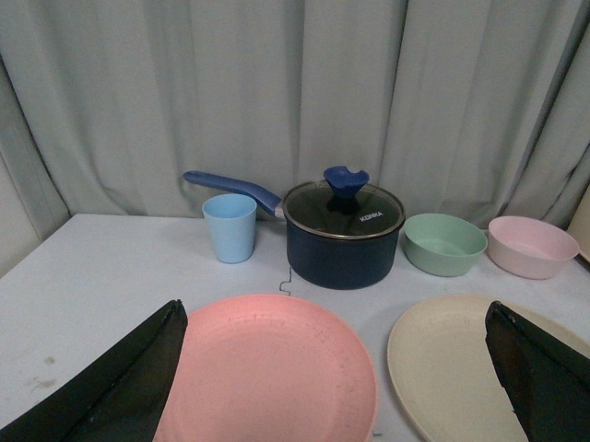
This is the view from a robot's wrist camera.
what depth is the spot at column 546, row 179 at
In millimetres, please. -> 571 mm.
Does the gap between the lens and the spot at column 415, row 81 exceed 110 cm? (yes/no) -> No.
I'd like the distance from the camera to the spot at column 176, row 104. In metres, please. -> 0.535 m.
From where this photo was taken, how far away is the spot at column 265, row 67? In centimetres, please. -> 49.5 cm.
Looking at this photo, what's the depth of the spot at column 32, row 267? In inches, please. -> 21.2 in.
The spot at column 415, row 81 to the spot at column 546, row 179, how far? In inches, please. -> 10.8 in.
